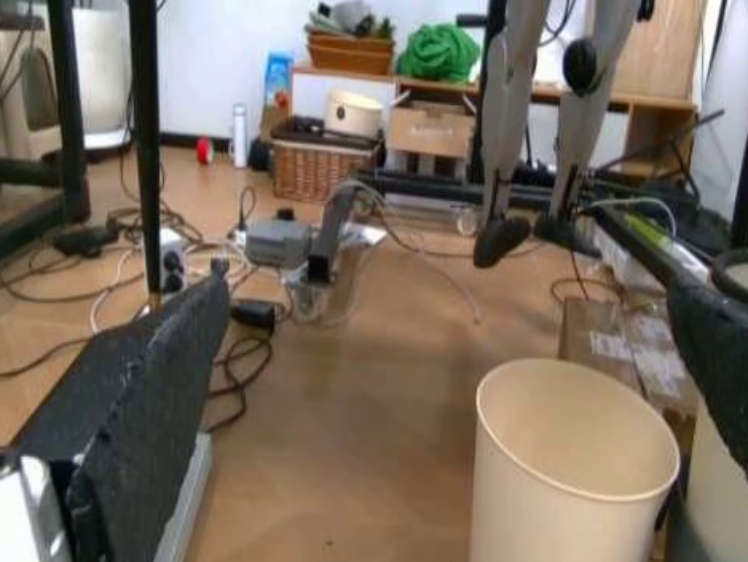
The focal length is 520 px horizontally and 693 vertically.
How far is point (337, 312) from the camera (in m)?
1.379
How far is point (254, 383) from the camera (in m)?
1.083
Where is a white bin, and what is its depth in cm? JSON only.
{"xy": [578, 460], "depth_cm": 68.4}
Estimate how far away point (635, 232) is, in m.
1.676
